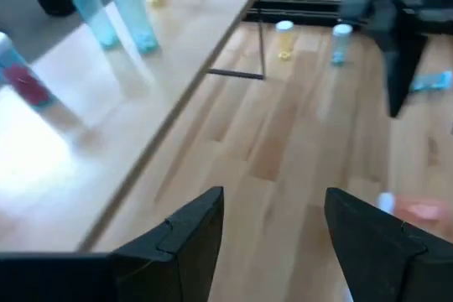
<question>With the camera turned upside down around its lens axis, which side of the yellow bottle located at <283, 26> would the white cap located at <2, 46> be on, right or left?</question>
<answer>right</answer>
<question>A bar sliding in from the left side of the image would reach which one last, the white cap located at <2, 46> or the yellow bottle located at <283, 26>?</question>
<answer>the yellow bottle</answer>
